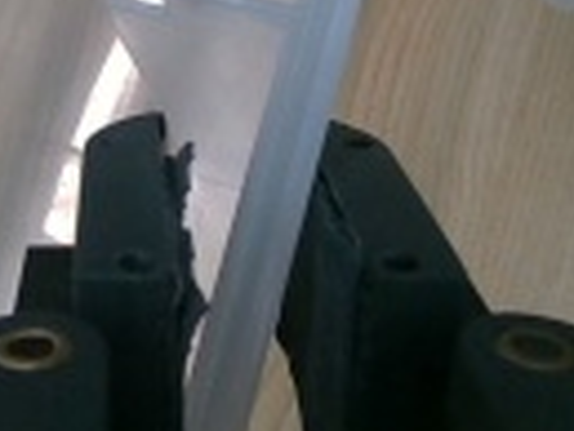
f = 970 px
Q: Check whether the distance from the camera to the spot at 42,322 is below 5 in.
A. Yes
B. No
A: A
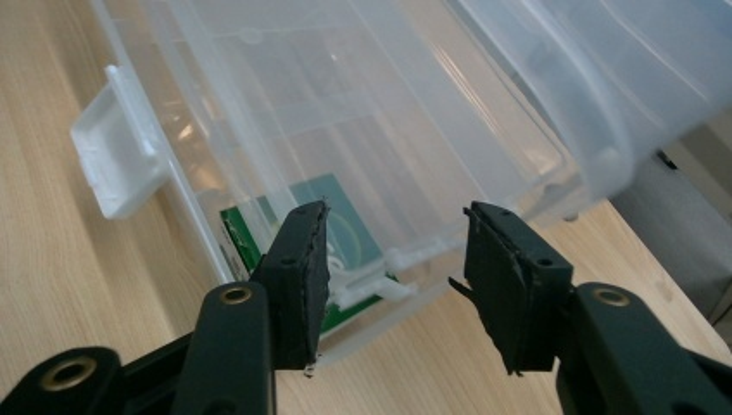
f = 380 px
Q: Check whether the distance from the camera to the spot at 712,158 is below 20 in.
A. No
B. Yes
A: A
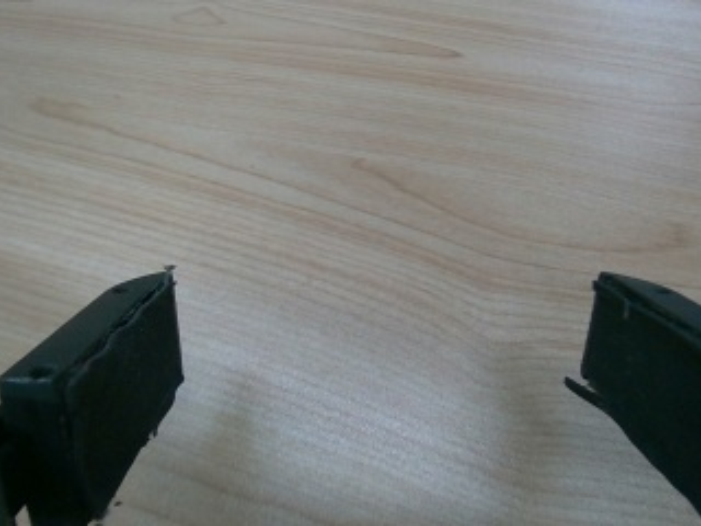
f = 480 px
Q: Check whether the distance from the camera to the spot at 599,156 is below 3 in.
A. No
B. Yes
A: A
